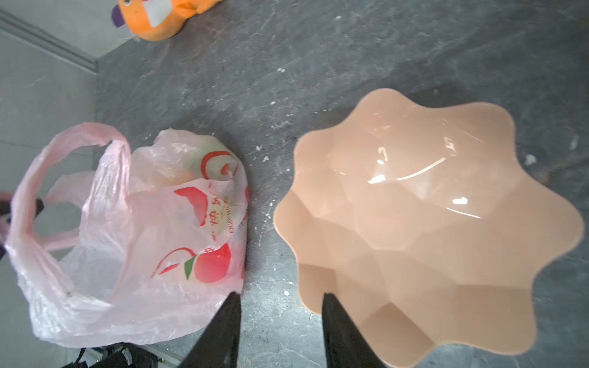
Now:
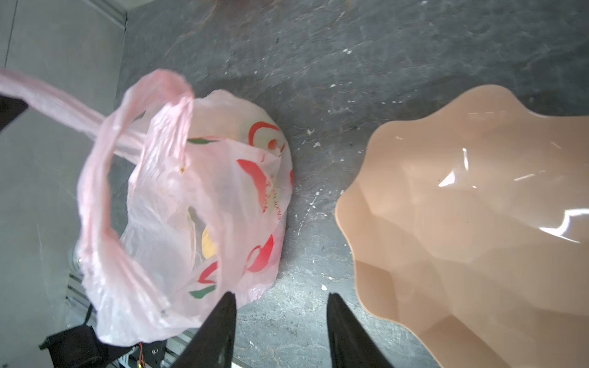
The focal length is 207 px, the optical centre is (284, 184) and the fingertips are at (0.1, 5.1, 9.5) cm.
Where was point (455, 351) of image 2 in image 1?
[388, 336]
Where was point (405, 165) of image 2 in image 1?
[334, 168]
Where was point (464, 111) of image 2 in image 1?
[369, 114]
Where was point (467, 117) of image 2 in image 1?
[373, 118]
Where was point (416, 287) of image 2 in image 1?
[358, 280]
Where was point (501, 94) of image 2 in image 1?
[392, 95]
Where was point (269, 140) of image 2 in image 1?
[221, 166]
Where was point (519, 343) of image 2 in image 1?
[442, 319]
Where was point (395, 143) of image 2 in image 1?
[317, 150]
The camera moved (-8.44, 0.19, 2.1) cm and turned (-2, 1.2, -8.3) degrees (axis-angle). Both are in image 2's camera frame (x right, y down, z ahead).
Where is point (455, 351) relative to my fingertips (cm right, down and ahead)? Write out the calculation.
In image 1: (388, 336)
Lens distortion: small
With the camera's turn undone = (388, 336) rotated by (2, -1.2, 8.3) degrees = (358, 336)
Shift in x = 358 − 455 = -97 px
Pixels from centre = 358 − 284 = 74 px
Depth = (focal length × move right − pixels from centre × move ahead) / shift = (207 × (-8.44) − 74 × 2.1) / (-97) = (-1747.08 − 155.4) / (-97) = -1902.48 / (-97) = 19.6 cm
Right of the camera ≈ 16.3 cm
Down from the camera ≈ 14.8 cm
From the fingertips = (right, down, depth) − fingertips = (16.3, 14.8, 19.6) − (0.1, 5.1, 9.5) = (16.2, 9.7, 10.1) cm
Would closing now pinch that exact spot? no
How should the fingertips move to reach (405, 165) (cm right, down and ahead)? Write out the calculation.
In image 1: (334, 168)
Lens distortion: small
With the camera's turn undone = (334, 168) rotated by (2, -1.2, 8.3) degrees = (332, 168)
Shift in x = 332 − 405 = -73 px
Pixels from centre = 332 − 284 = 48 px
Depth = (focal length × move right − pixels from centre × move ahead) / shift = (207 × (-8.44) − 48 × 2.1) / (-73) = (-1747.08 − 100.8) / (-73) = -1847.88 / (-73) = 25.3 cm
Right of the camera = (x − centre x) × depth / focal length = (405 − 284) × 25.3 / 207 = 14.8 cm
Down from the camera = (y − centre y) × depth / focal length = (165 − 184) × 25.3 / 207 = -2.3 cm
From the fingertips = (right, down, depth) − fingertips = (14.8, -2.3, 25.3) − (0.1, 5.1, 9.5) = (14.7, -7.4, 15.8) cm
Would closing now pinch that exact spot? no
